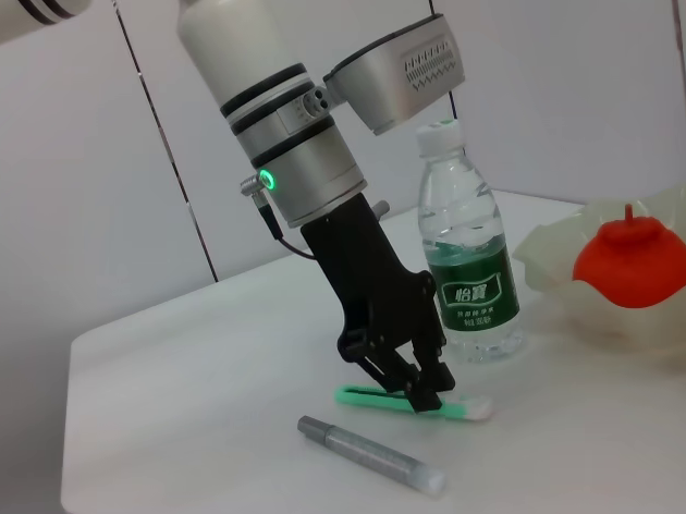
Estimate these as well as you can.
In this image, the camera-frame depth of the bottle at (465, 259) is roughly 0.460 metres.
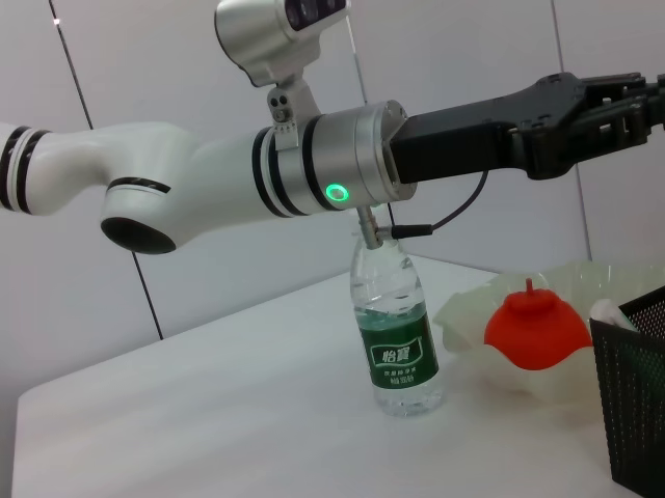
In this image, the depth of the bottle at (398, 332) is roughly 0.499 metres.
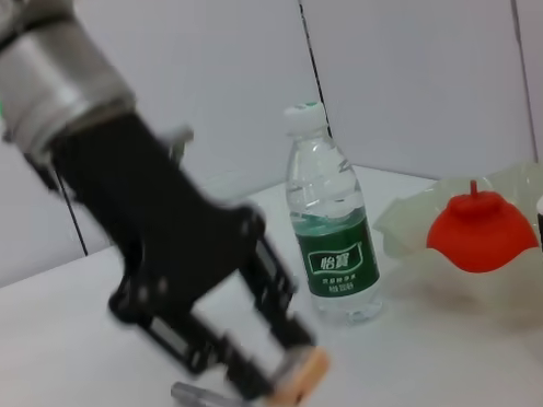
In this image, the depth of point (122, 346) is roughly 0.609 metres.
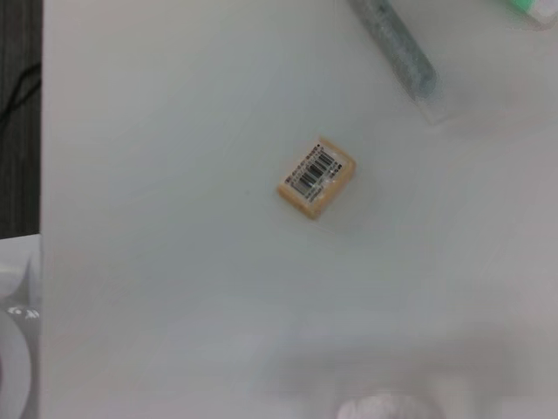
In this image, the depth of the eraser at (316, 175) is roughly 0.244 metres.
